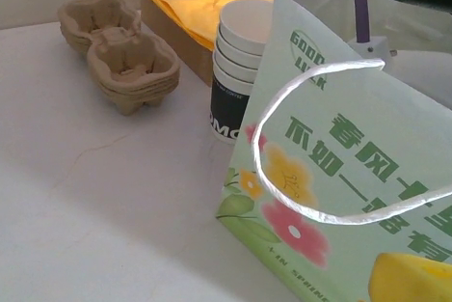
the white handle depth value (cm) = 20
range to the bag at (354, 143) from gripper tips (cm) = 17
the white handle left/right from fingers (cm; use signs: + is left) = -11
